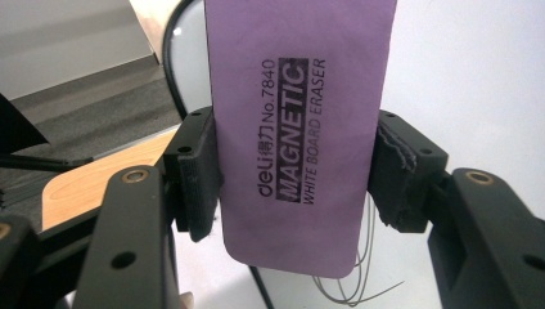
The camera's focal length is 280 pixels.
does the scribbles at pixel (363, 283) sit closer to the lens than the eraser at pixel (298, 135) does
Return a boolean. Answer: False
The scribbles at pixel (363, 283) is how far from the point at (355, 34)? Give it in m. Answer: 0.142 m.
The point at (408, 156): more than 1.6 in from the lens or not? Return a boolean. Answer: True
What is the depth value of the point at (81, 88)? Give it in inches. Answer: 56.0 in.
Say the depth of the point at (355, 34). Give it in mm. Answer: 81 mm.
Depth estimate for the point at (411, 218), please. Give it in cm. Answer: 8.4 cm.
